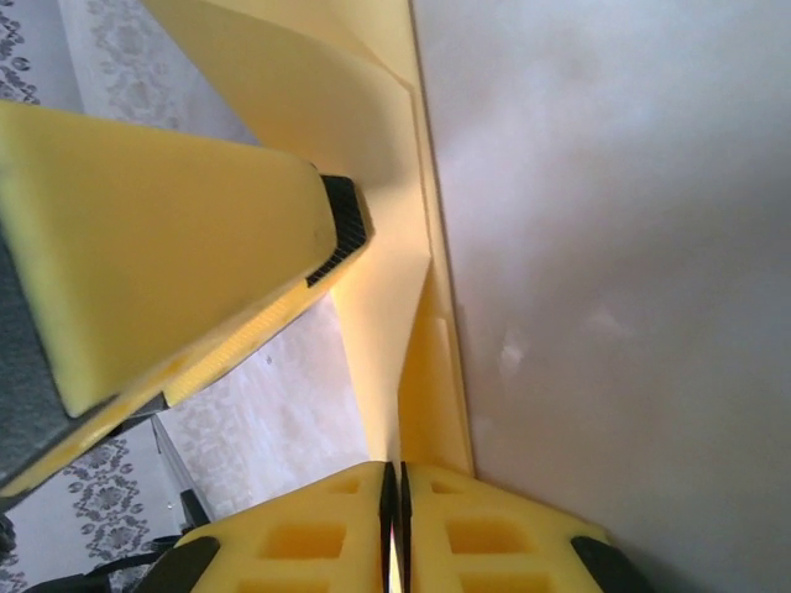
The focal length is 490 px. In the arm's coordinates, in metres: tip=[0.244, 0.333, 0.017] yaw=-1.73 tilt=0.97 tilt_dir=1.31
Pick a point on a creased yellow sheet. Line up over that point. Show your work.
Creased yellow sheet: at (319, 74)
Spot straight below the gripper: (433, 468)
Gap right in the picture ≈ -0.031 m
Gap up in the picture ≈ 0.074 m
Picture right, in the arm's axes = (cos(yaw), sin(yaw)) = (cos(-1.73), sin(-1.73)) = (-0.159, -0.987)
Picture up, in the arm's axes = (-sin(yaw), cos(yaw)) = (0.987, -0.159)
Move = gap right × picture right + gap up × picture up = -0.031 × (-0.159, -0.987) + 0.074 × (0.987, -0.159) = (0.078, 0.019) m
Goal = tip + move = (0.244, 0.333) + (0.078, 0.019) = (0.322, 0.352) m
Distance to move = √(0.078² + 0.019²) = 0.080 m
Already lined up (within 0.02 m)? 0.080 ≥ 0.02, so no
